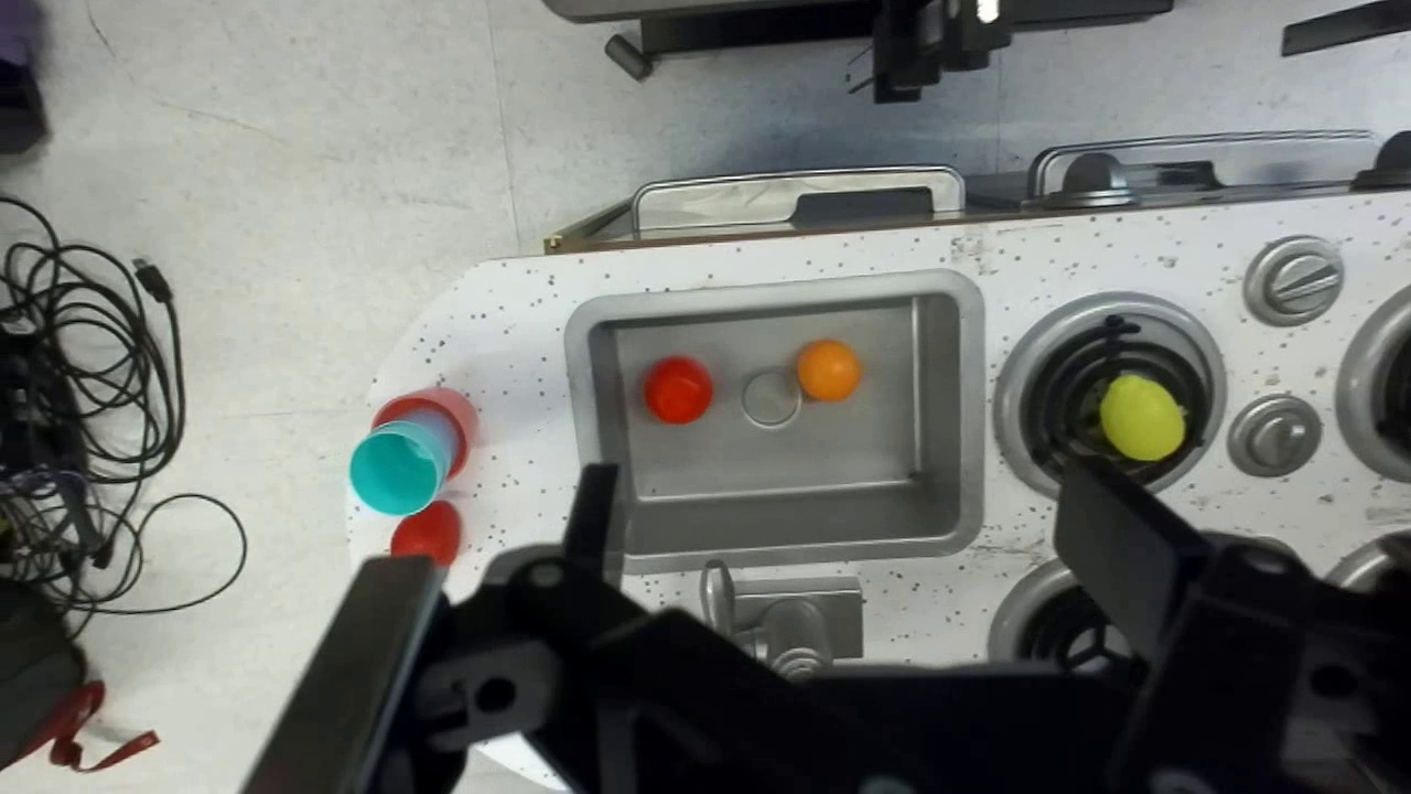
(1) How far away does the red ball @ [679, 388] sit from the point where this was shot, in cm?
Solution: Around 53.5 centimetres.
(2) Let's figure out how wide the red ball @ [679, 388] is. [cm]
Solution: 4.7 centimetres
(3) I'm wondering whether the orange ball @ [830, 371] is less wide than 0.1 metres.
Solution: yes
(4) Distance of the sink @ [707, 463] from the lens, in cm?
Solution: That's 57.8 centimetres.
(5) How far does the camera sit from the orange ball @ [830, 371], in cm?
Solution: 53.0 centimetres.
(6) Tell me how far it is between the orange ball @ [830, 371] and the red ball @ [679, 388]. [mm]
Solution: Around 100 millimetres.
